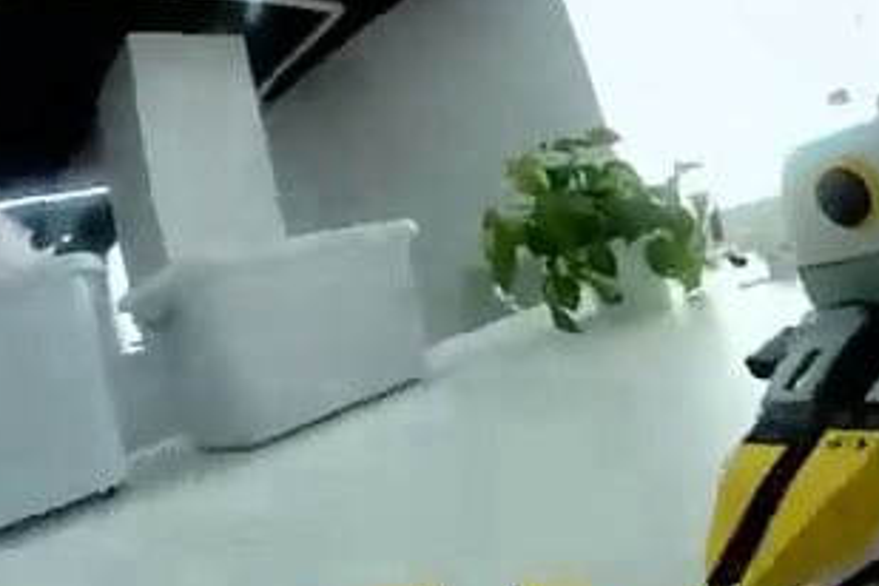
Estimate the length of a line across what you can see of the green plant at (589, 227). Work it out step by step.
Actual size: about 34.7 cm
Edges: (487, 260), (682, 198)
Apparent size = sqrt((682 - 487)^2 + (260 - 198)^2) = 205 px
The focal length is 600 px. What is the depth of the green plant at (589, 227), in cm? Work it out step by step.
Distance = focal length * actual size / apparent size = 600 * 34.7 / 205 = 101.6 cm
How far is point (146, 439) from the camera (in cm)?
89.8
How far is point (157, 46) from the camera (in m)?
2.664
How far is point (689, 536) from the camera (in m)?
0.231
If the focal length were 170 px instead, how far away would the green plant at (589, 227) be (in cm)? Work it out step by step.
Distance = focal length * actual size / apparent size = 170 * 34.7 / 205 = 28.8 cm
